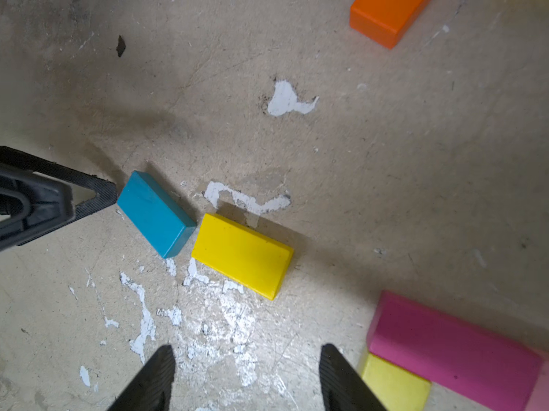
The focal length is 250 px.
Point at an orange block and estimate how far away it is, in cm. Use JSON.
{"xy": [381, 19], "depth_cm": 12.5}
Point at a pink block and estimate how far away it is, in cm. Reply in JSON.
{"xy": [442, 348], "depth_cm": 11.5}
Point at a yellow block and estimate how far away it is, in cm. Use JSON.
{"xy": [232, 249], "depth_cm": 15.4}
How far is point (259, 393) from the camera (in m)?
0.164
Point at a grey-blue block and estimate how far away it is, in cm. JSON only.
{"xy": [156, 215], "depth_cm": 17.5}
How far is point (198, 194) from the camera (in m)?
0.180
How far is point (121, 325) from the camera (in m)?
0.207
